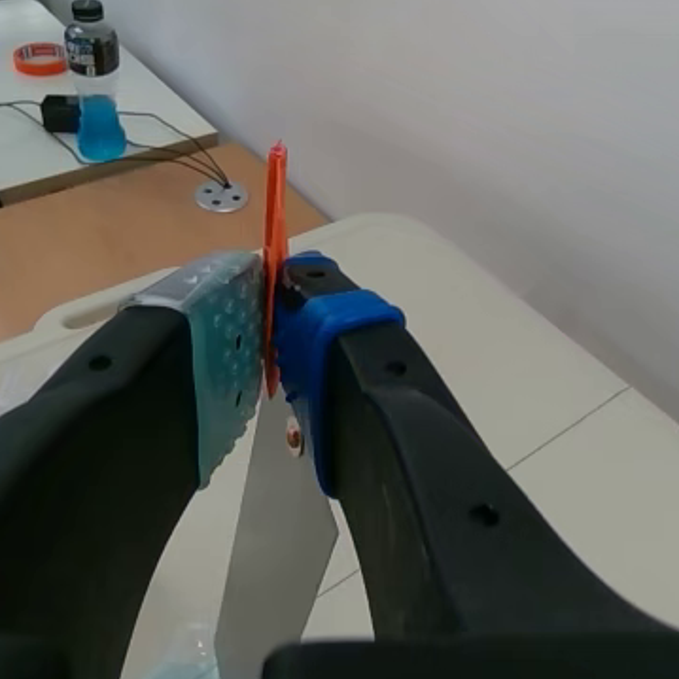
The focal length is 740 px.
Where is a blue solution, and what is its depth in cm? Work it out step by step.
Pixel: (101, 137)
Edge pixels: (102, 95), (102, 161)
Size in pixels = 161 - 95 = 66 px
Actual size ~ 9.4 cm
Distance = focal length * actual size / size in pixels = 740 * 9.4 / 66 = 105.4 cm
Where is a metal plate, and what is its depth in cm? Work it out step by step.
Pixel: (214, 197)
Edge pixels: (195, 197), (246, 197)
Size in pixels = 246 - 195 = 51 px
Actual size ~ 7.1 cm
Distance = focal length * actual size / size in pixels = 740 * 7.1 / 51 = 103.0 cm
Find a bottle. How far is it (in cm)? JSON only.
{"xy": [93, 50], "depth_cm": 96.8}
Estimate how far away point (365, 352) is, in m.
0.10
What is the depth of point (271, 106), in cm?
105.6
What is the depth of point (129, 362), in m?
0.09
